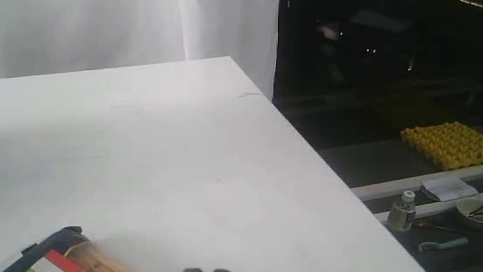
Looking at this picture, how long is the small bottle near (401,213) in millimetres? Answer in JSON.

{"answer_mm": 99}

